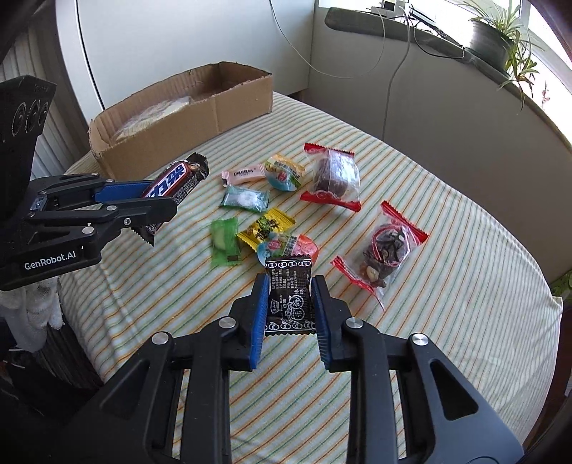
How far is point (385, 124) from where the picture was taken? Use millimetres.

547 mm.

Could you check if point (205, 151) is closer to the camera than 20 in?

Yes.

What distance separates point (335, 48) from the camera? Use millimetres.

482 mm.

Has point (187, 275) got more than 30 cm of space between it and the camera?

No.

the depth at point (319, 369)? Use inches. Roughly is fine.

5 in.

